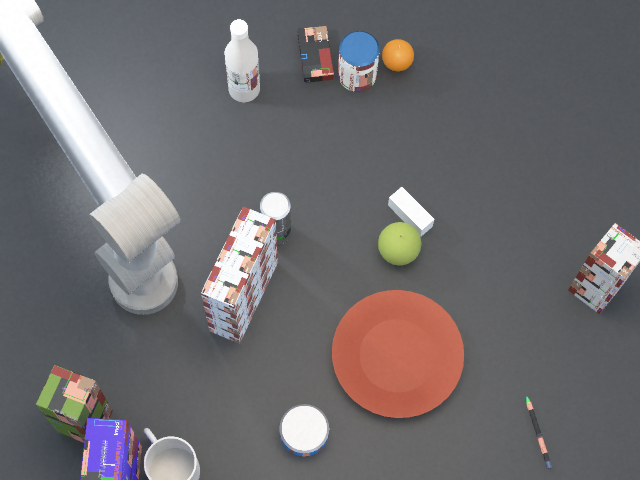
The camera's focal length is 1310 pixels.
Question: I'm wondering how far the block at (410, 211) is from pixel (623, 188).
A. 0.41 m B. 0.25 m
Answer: A. 0.41 m

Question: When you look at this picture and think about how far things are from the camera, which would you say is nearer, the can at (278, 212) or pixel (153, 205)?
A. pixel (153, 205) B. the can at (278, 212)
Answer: A. pixel (153, 205)

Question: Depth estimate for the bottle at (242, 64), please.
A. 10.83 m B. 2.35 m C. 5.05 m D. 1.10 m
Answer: B. 2.35 m

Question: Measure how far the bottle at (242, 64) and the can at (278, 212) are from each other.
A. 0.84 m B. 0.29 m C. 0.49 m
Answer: B. 0.29 m

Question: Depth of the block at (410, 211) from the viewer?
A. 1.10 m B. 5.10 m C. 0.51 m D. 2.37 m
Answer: D. 2.37 m

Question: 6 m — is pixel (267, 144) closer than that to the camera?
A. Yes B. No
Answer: A. Yes

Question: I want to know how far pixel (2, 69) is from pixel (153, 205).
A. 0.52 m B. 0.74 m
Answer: B. 0.74 m

